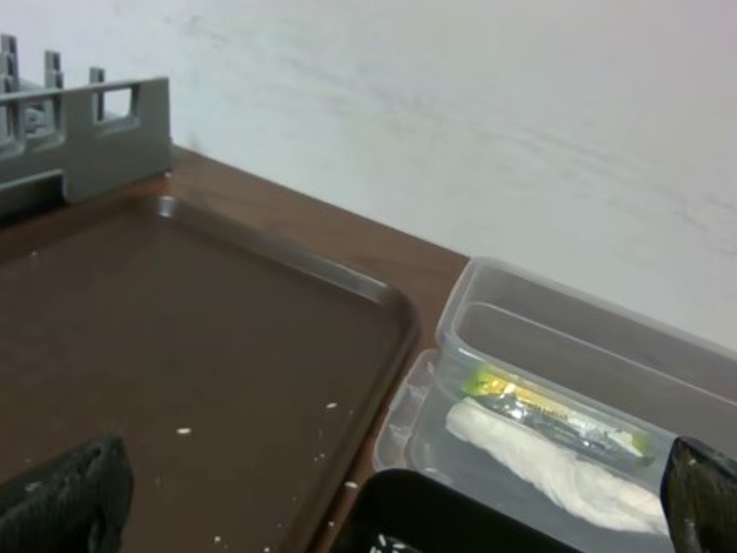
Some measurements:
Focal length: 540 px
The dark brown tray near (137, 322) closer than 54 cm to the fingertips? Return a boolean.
True
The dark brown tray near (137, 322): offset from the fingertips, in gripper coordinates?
Left: 17.5 cm, then down: 10.5 cm, then forward: 25.3 cm
